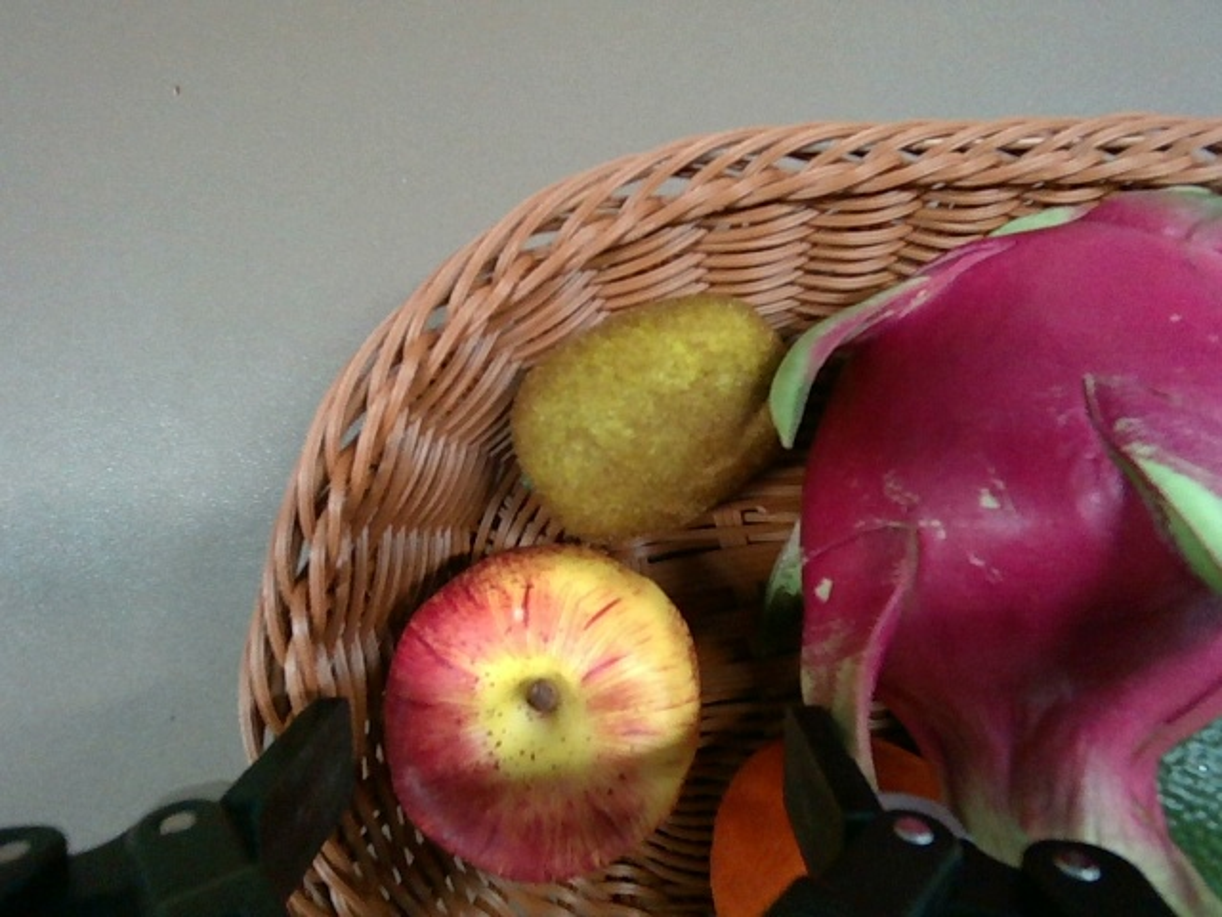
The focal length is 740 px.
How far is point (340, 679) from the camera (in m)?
0.159
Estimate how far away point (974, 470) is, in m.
0.134
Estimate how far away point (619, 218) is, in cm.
15.4
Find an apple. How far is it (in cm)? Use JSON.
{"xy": [545, 679], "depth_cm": 15.1}
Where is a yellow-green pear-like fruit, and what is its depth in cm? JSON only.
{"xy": [642, 425], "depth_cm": 15.5}
